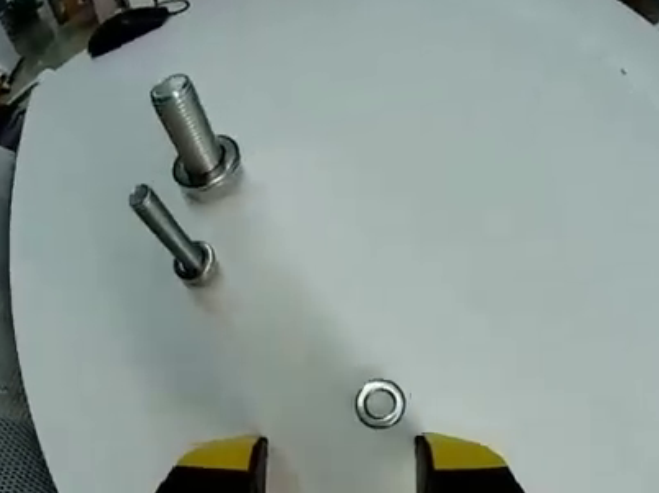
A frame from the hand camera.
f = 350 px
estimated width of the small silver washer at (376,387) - 19 millimetres
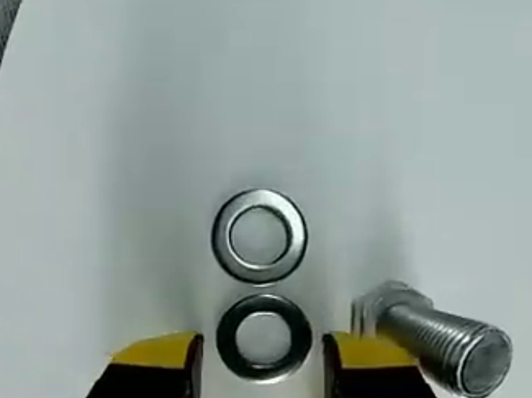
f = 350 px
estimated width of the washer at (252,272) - 36 millimetres
